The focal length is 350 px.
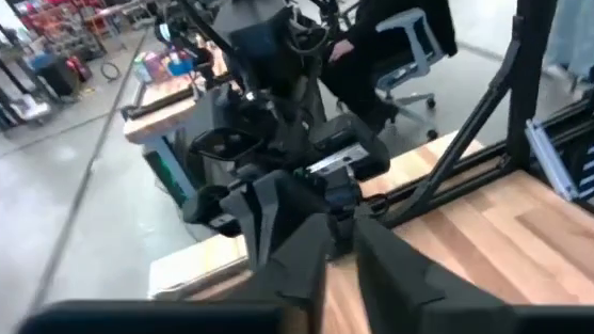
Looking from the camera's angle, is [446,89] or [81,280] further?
[446,89]

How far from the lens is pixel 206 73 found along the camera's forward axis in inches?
63.39

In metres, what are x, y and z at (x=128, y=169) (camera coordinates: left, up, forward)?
(1.568, -0.021, 3.270)

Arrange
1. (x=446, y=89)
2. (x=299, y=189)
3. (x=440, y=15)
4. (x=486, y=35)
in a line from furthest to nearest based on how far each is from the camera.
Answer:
(x=486, y=35), (x=446, y=89), (x=440, y=15), (x=299, y=189)

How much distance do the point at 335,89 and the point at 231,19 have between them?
185.7 centimetres

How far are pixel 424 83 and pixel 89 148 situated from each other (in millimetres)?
3597

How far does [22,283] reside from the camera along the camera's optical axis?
235.7cm

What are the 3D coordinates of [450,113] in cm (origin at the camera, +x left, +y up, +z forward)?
(-111.0, 38.5, 245.5)

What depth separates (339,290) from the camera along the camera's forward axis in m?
0.574

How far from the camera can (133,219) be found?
8.441 ft

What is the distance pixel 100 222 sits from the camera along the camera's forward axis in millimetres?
2670

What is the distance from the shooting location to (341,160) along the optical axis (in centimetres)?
25.7

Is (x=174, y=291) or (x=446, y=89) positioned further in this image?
(x=446, y=89)

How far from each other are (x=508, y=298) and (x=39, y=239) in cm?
325.3

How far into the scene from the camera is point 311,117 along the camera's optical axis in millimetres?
304

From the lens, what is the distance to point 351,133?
25.0 cm

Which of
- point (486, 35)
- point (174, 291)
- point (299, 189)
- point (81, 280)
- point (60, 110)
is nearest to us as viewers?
point (299, 189)

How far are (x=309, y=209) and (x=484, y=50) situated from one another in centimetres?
341.3

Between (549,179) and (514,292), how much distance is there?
240mm

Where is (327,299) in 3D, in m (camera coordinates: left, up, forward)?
(-0.052, -0.221, 0.568)

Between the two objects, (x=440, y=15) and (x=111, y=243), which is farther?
(x=111, y=243)

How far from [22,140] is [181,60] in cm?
420.6

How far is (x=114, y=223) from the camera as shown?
102.88 inches
